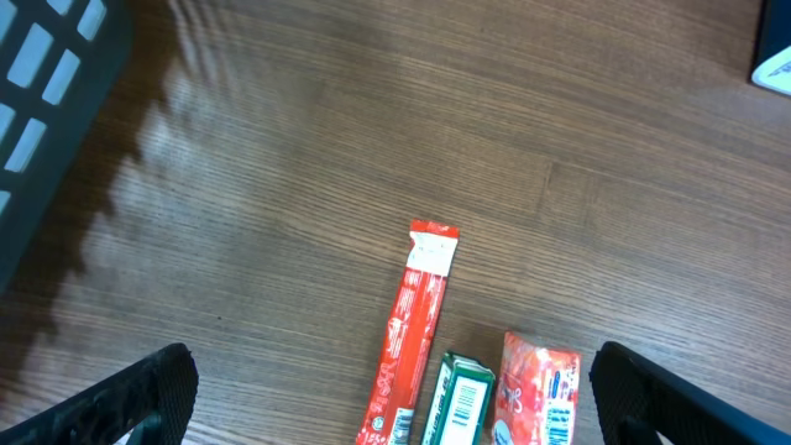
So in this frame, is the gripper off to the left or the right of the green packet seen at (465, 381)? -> Left
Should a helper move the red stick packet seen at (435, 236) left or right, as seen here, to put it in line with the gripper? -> Left
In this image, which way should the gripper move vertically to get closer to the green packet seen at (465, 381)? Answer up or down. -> Down
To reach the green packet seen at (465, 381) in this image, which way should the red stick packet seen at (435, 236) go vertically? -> Down
